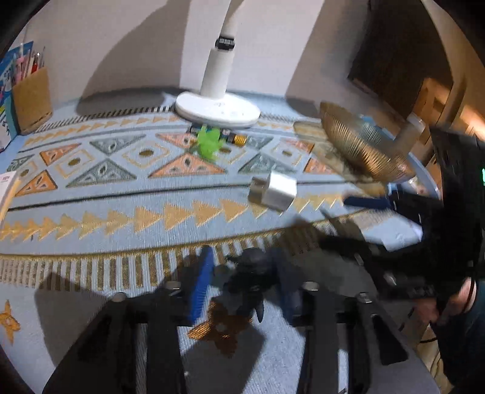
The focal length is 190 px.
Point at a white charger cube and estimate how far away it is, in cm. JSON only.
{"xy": [274, 192], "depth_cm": 17.2}
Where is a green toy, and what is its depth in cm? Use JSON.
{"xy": [209, 141], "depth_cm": 21.1}
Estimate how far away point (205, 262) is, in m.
0.102
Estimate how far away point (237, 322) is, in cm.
10.7
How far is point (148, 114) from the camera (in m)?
0.260
